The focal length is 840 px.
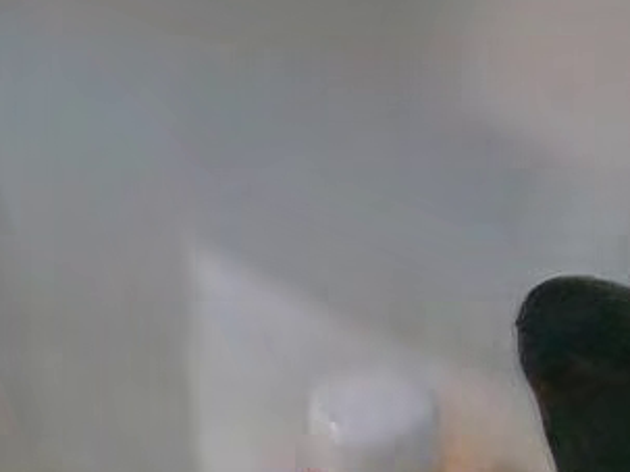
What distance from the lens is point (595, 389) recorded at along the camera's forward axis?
0.285 ft

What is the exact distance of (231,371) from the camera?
0.259 metres

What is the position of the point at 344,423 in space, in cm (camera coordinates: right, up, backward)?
(0.6, -4.1, -18.5)

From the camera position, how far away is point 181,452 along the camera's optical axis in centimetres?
29.2

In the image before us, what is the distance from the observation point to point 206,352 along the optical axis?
0.264 m

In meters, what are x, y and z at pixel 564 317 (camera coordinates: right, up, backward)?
(0.027, -0.009, -0.098)

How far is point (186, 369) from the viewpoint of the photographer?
10.84 inches

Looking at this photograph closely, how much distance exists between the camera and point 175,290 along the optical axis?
263 millimetres

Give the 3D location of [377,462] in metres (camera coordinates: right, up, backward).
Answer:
(0.012, -0.048, -0.181)

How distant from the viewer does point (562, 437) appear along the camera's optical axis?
93mm

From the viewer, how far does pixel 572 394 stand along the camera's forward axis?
0.091 metres

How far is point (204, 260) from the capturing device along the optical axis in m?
0.247
